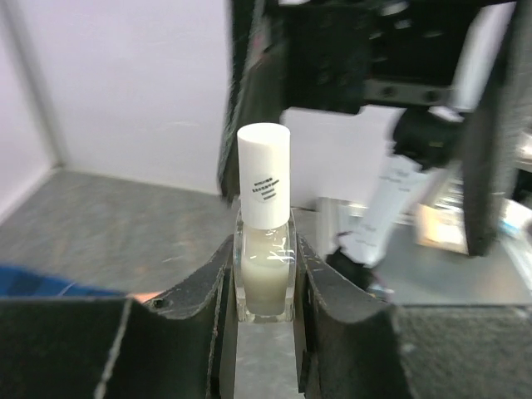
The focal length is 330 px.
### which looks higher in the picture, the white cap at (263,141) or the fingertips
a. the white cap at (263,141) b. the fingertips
a

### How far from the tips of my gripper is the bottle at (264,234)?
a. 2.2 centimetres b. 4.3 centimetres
b

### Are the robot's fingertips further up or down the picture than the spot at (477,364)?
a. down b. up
b

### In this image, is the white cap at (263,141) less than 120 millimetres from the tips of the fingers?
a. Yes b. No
a

